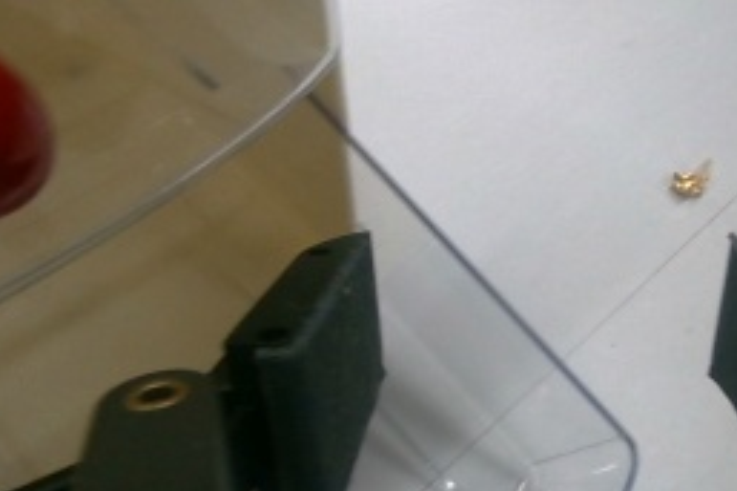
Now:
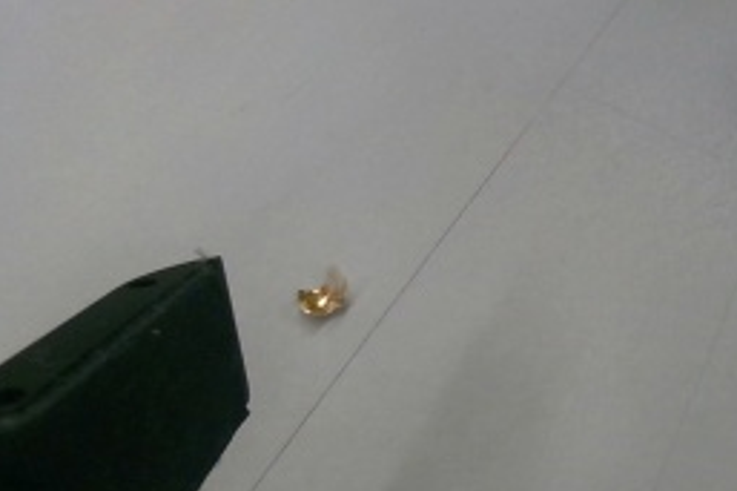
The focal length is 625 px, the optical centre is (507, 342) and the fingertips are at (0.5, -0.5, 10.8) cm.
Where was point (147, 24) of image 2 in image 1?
out of view
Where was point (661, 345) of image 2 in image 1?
out of view
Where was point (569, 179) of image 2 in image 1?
out of view
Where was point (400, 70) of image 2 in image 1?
out of view
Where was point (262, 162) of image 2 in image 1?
[641, 84]
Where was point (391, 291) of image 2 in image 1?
[733, 190]
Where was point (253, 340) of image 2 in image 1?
[636, 197]
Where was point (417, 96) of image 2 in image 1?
out of view
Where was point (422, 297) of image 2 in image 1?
out of view
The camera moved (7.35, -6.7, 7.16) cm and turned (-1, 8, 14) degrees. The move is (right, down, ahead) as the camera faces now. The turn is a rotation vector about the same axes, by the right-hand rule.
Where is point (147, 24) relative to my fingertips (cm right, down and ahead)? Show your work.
Same point in image 1: out of view, so can't triangulate
Estimated depth: about 23.4 cm
Right of the camera: about -13.7 cm
Down from the camera: about -12.0 cm
Offset = (right, down, depth) - fingertips = (-13.7, -12.0, 23.4) - (0.5, -0.5, 10.8) = (-14.2, -11.5, 12.6) cm
Would the fingertips close on that exact spot? no
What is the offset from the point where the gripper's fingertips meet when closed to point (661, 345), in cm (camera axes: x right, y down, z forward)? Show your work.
Same point in image 1: out of view, so can't triangulate
Estimated depth: about 19.5 cm
Right of the camera = (x - centre x) * depth / focal length = (661 - 507) * 19.5 / 625 = 4.8 cm
Down from the camera = (y - centre y) * depth / focal length = (345 - 342) * 19.5 / 625 = 0.1 cm
Offset = (right, down, depth) - fingertips = (4.8, 0.1, 19.5) - (0.5, -0.5, 10.8) = (4.3, 0.6, 8.7) cm
Would the fingertips close on that exact spot? no
